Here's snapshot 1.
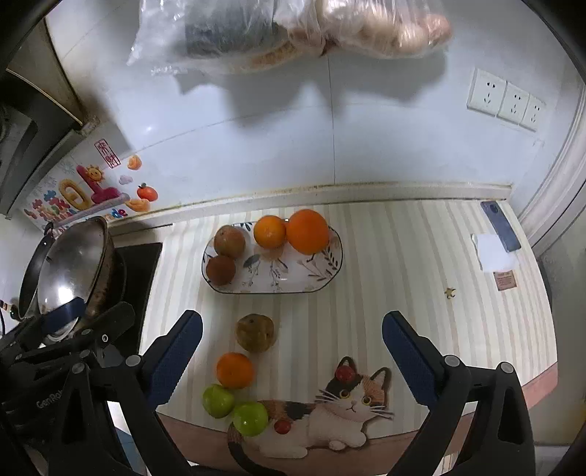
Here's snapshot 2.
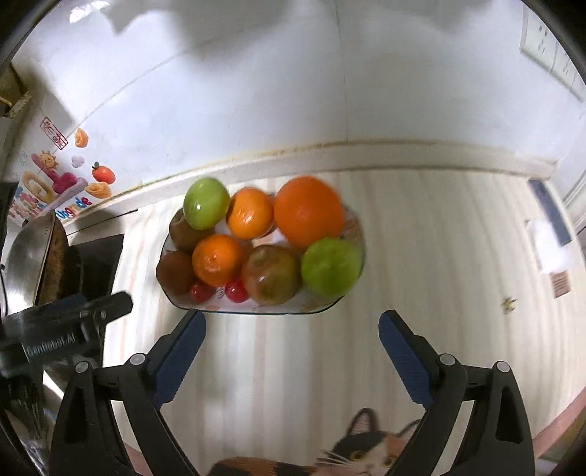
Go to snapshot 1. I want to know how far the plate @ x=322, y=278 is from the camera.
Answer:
0.397 metres
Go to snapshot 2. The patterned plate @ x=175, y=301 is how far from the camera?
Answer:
0.257 metres
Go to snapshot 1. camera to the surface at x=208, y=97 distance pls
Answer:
0.286 metres
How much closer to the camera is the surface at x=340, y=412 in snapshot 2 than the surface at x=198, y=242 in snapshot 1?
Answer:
0.308 metres
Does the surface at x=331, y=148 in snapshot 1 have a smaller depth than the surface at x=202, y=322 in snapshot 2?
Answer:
No
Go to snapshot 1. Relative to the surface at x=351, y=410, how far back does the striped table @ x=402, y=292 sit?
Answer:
0.089 metres
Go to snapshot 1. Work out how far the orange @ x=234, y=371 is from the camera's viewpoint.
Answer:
0.304 metres
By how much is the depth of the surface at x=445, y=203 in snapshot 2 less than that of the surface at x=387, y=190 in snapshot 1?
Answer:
0.188 metres
